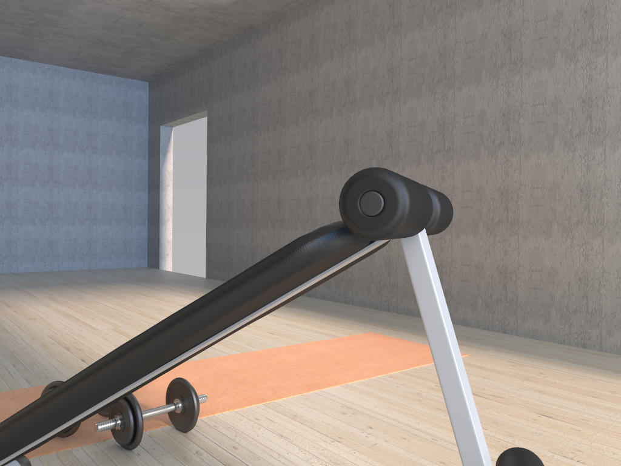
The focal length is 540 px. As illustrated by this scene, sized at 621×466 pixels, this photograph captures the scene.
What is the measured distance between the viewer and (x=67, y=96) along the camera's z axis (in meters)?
7.35

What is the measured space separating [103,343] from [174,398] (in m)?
1.42

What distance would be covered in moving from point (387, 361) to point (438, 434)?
2.98 ft

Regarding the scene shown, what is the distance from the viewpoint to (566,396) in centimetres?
217

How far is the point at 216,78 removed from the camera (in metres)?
6.39

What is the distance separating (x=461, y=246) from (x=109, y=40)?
4.79 m

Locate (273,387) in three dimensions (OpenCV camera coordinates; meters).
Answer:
(-0.15, 0.64, 2.23)

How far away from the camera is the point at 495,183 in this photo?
3.46 m

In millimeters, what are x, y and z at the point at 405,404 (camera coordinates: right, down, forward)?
(361, 653, 2048)

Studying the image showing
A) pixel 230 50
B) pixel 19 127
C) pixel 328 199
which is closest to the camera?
pixel 328 199

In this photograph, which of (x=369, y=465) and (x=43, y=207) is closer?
(x=369, y=465)

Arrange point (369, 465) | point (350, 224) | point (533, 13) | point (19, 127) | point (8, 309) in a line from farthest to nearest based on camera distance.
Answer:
point (19, 127)
point (8, 309)
point (533, 13)
point (369, 465)
point (350, 224)

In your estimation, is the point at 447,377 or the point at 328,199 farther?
the point at 328,199

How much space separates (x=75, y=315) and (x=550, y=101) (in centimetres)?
347

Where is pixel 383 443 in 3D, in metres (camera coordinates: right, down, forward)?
(0.23, 0.66, 1.68)

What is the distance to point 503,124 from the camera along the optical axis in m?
3.42

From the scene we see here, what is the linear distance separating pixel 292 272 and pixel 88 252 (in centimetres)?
754

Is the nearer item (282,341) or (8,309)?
(282,341)

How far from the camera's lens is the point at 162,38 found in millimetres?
6117

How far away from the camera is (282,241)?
5328 millimetres

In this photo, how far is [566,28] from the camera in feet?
10.2

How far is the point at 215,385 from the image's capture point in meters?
2.25

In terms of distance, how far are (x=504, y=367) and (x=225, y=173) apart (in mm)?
4298
